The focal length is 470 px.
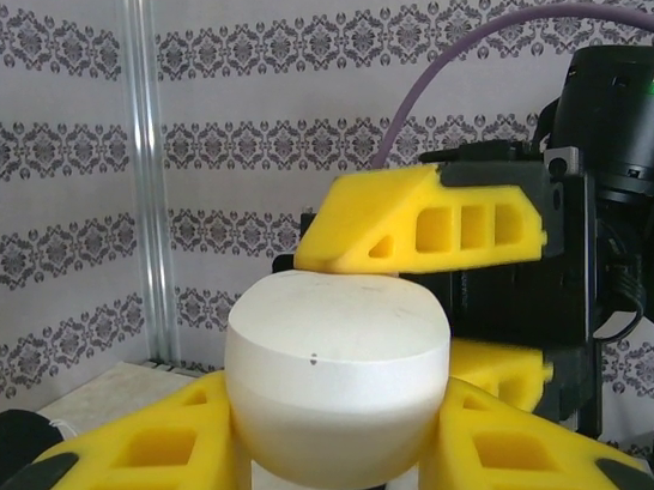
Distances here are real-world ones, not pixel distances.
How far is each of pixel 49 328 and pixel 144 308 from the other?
0.567 feet

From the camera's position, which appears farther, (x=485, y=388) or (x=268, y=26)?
(x=268, y=26)

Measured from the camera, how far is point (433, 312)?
84mm

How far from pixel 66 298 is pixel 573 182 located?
68.2cm

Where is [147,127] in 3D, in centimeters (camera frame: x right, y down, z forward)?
(-28.1, -18.4, 73.5)

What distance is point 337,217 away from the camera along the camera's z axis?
0.372 ft

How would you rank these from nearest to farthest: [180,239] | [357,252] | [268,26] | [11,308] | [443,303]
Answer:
[357,252] → [443,303] → [11,308] → [268,26] → [180,239]

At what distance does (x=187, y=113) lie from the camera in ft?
2.359

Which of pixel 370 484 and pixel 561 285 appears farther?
pixel 561 285

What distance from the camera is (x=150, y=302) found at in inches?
31.17

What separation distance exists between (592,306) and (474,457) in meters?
0.102

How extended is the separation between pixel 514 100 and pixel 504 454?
0.556m

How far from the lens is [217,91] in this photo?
692 mm

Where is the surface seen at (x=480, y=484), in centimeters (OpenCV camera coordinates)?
(1.9, 2.9, 5.7)

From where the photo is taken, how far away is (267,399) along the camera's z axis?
0.225 feet

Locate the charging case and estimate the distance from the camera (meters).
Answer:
[337,376], 0.067 meters

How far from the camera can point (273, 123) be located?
26.35 inches

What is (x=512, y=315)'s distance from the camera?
157 mm
